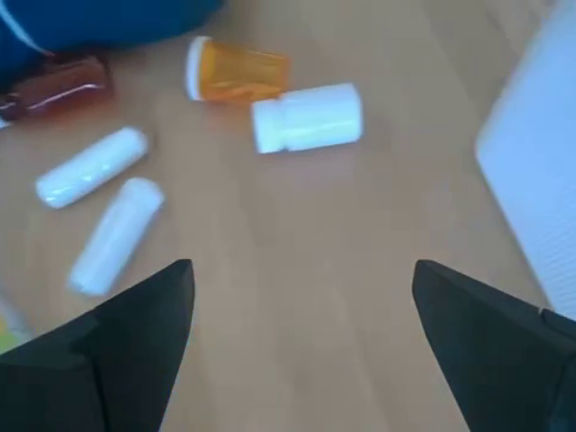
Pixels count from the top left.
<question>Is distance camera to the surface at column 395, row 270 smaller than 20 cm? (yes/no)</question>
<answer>no</answer>
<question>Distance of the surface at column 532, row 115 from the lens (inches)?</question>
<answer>roughly 8.2 in</answer>
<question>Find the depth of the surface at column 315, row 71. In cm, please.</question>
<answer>roughly 31.1 cm</answer>
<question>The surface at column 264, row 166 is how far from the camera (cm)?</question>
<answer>roughly 28.3 cm</answer>
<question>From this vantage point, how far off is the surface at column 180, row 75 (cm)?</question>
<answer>roughly 31.5 cm</answer>
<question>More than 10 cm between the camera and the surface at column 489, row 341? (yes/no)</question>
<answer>no</answer>
